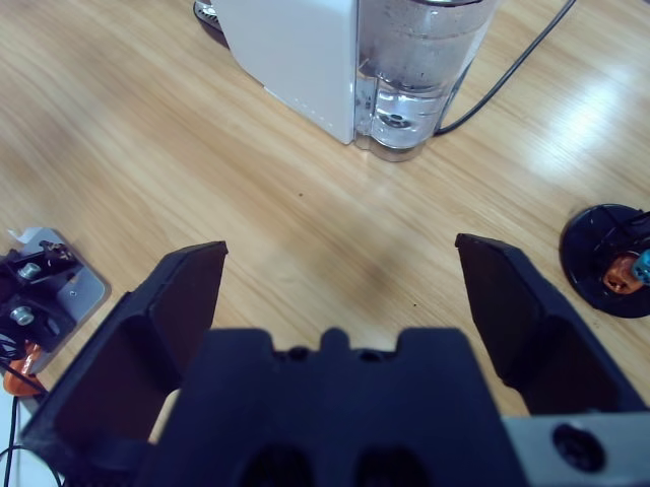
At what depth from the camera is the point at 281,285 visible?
0.965 feet

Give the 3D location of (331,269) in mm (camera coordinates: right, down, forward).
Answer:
(-2, 11, 296)

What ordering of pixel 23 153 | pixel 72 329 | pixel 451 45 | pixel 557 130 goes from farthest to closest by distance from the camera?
1. pixel 23 153
2. pixel 557 130
3. pixel 72 329
4. pixel 451 45

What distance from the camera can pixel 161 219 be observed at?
31.6 cm

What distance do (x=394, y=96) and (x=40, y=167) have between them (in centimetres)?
40.0

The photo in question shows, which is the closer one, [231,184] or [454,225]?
[454,225]

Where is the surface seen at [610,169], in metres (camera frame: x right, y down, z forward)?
(0.290, -0.092, 0.308)

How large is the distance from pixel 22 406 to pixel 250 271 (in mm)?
255

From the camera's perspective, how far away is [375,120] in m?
0.279

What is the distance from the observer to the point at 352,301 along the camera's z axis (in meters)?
0.288

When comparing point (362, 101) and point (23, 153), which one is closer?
point (362, 101)

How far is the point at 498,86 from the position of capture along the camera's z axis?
13.14 inches

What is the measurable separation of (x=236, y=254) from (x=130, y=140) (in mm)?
189

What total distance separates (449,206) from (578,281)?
13.5cm

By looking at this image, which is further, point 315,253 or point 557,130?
point 557,130

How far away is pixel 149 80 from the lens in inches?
14.20

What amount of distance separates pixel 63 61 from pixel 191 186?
0.272 m

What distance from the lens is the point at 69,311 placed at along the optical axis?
0.289 metres

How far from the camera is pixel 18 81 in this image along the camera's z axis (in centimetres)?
37.3

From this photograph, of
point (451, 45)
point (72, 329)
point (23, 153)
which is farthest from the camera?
point (23, 153)

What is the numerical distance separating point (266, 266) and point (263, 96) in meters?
0.201

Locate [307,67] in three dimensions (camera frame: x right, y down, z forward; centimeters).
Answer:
(-2.3, -16.7, 26.3)

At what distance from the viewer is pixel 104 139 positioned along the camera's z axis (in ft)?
1.126
